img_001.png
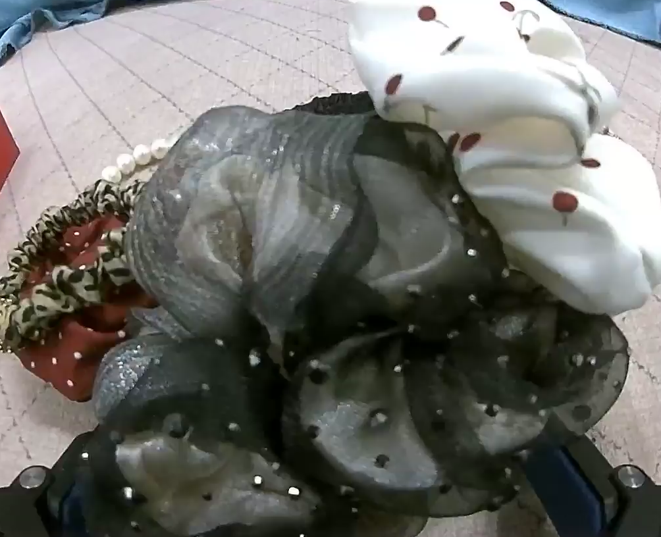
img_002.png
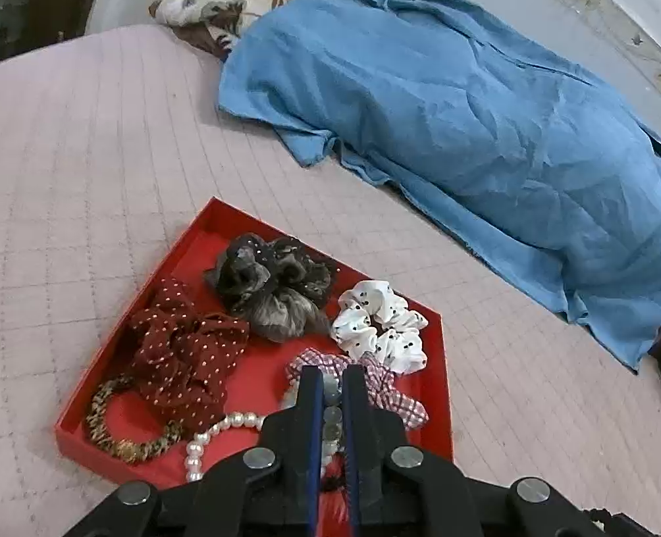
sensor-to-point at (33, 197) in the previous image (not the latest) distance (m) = 0.155
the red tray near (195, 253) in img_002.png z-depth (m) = 0.322
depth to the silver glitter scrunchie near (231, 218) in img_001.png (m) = 0.056
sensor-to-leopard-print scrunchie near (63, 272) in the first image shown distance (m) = 0.074
